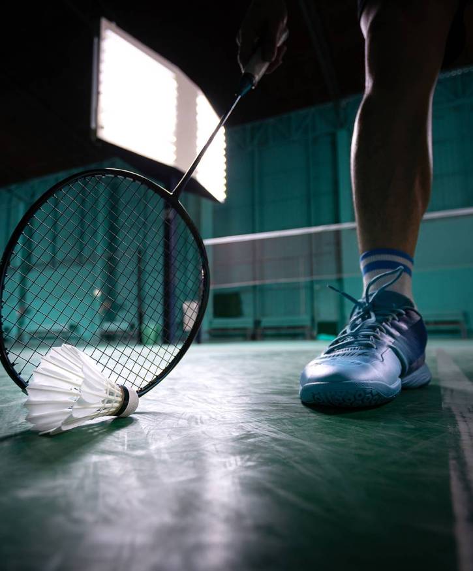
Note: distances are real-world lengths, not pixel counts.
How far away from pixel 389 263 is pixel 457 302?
5619 millimetres

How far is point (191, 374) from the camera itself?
3.34 feet

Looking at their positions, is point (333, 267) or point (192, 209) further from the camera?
point (192, 209)

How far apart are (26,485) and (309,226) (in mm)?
6415

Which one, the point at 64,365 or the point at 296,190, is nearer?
the point at 64,365

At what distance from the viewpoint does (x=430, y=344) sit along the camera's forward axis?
327 centimetres

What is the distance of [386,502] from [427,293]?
241 inches

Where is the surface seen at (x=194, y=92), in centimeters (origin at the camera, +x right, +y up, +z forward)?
(-38, 177, 385)

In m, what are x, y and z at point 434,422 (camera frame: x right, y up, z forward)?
(0.20, -0.14, 0.43)

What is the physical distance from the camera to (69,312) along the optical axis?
563 cm

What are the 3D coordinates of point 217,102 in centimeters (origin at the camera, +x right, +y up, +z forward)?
(-20, 192, 443)

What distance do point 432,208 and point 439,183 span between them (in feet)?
1.15

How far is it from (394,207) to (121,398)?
0.54m

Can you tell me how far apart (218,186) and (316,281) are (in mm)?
2561

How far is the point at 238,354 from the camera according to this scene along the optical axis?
2020mm

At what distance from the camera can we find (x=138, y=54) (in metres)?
3.37

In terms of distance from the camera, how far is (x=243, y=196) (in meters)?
7.04

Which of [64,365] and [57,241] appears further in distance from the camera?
[57,241]

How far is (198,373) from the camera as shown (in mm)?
1029

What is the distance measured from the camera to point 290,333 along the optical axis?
20.4ft

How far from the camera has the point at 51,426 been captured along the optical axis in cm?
41

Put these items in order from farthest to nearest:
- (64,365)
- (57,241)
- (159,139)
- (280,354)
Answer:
(57,241) > (159,139) > (280,354) > (64,365)

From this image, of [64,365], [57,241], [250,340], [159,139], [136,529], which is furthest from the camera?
[57,241]
